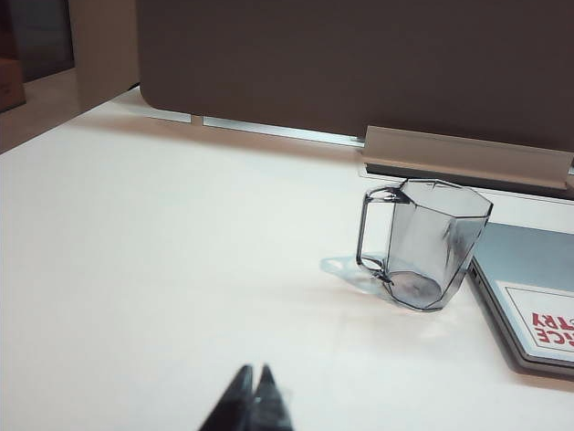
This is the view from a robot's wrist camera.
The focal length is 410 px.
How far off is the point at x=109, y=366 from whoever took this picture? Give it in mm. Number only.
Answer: 290
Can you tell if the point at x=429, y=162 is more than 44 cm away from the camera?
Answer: Yes.
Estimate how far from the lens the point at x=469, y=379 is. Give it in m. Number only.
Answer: 0.312
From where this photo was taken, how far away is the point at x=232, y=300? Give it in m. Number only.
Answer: 0.363
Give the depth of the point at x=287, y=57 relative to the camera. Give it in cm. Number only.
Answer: 71.1
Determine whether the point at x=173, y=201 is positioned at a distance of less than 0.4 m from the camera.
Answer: No.
